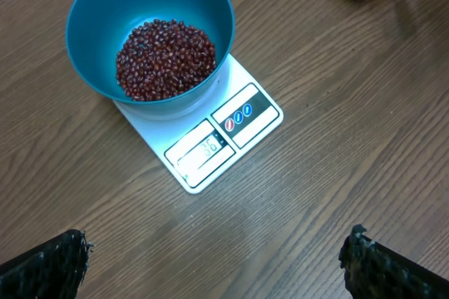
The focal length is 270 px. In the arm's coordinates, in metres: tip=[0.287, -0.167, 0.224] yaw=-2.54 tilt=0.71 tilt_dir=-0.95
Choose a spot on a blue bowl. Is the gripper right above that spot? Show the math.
Blue bowl: at (103, 20)
Spot straight below the gripper: (220, 227)
Offset right in the picture ≈ -0.135 m
Offset up in the picture ≈ 0.227 m
Picture right, in the arm's axes = (cos(yaw), sin(yaw)) = (cos(-2.54), sin(-2.54)) = (-0.824, -0.566)
Picture up, in the arm's axes = (-sin(yaw), cos(yaw)) = (0.566, -0.824)
Move = offset right × picture right + offset up × picture up = -0.135 × (-0.824, -0.566) + 0.227 × (0.566, -0.824) = (0.240, -0.111) m
Goal = tip + move = (0.287, -0.167) + (0.240, -0.111) = (0.527, -0.278) m
Distance to move = √(0.240² + (-0.111)²) = 0.264 m
Lined up (within 0.02 m)? 0.264 ≥ 0.02, so no
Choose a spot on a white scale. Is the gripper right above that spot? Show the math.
White scale: at (199, 138)
Spot straight below the gripper: (220, 227)
Offset right in the picture ≈ -0.027 m
Offset up in the picture ≈ 0.104 m
Picture right, in the arm's axes = (cos(yaw), sin(yaw)) = (cos(-2.54), sin(-2.54)) = (-0.824, -0.566)
Picture up, in the arm's axes = (-sin(yaw), cos(yaw)) = (0.566, -0.824)
Move = offset right × picture right + offset up × picture up = -0.027 × (-0.824, -0.566) + 0.104 × (0.566, -0.824) = (0.081, -0.070) m
Goal = tip + move = (0.287, -0.167) + (0.081, -0.070) = (0.368, -0.237) m
Distance to move = √(0.081² + (-0.070)²) = 0.107 m
Lined up (within 0.02 m)? 0.107 ≥ 0.02, so no
